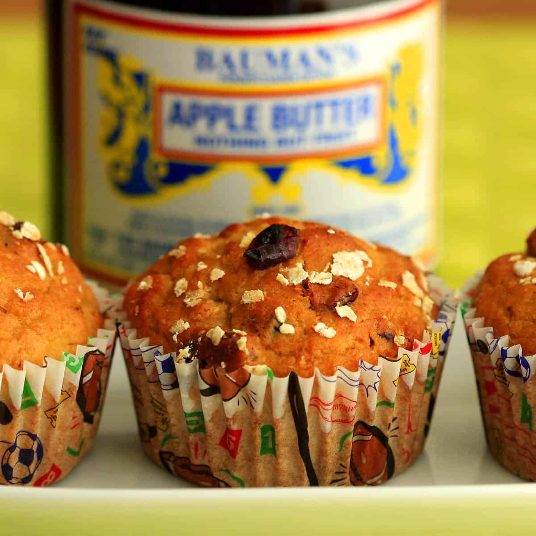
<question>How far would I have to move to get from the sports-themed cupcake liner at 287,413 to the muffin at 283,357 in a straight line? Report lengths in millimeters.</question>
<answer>12 mm.</answer>
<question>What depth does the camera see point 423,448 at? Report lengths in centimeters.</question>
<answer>38.6 cm.</answer>
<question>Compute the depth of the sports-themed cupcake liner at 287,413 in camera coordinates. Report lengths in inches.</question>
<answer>14.0 in.</answer>
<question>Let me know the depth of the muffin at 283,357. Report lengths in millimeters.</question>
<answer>354 mm.</answer>
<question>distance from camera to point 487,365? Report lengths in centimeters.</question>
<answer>37.2 cm.</answer>
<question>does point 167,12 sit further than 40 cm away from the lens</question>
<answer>Yep.</answer>
